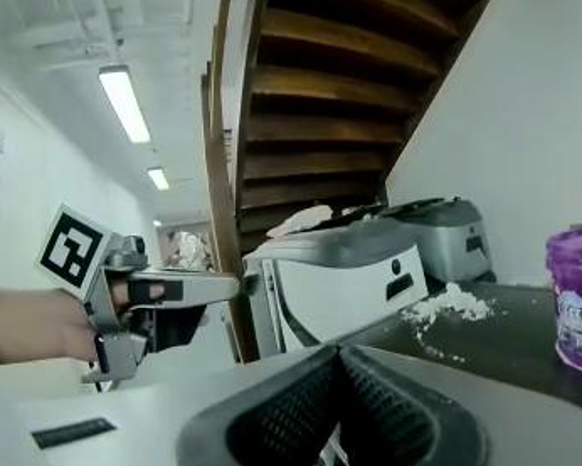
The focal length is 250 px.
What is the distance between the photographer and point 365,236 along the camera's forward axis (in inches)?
29.26

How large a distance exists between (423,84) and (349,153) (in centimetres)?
71.5

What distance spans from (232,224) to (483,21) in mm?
2040

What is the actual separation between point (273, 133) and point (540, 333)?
1.40 metres

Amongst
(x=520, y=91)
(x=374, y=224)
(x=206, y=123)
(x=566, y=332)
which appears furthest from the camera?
(x=206, y=123)

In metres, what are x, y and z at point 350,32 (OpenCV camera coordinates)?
(0.257, -0.992, 1.031)

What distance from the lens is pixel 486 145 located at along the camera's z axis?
1.13 m

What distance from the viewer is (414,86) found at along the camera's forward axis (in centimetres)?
142.7

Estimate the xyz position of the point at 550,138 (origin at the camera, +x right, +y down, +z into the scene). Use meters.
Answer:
(1.251, -0.469, 0.803)

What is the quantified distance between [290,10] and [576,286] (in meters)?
1.35

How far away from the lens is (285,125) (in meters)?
1.39

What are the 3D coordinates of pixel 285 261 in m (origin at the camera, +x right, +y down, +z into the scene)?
(-0.020, 0.090, 0.809)

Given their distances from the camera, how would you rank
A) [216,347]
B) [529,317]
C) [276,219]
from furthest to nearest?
[216,347]
[276,219]
[529,317]

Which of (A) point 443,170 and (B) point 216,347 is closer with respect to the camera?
(A) point 443,170

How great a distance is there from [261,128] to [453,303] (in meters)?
1.24

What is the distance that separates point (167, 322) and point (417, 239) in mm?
1148

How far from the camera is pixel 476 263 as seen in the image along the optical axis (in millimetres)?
1076

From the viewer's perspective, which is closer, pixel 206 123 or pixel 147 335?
pixel 147 335

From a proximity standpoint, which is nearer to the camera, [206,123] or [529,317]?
[529,317]

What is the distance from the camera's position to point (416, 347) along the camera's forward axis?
1.265 ft

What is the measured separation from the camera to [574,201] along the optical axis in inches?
29.62

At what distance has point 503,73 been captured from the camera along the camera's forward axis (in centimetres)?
92.8

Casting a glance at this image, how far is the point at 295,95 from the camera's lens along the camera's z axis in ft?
3.91
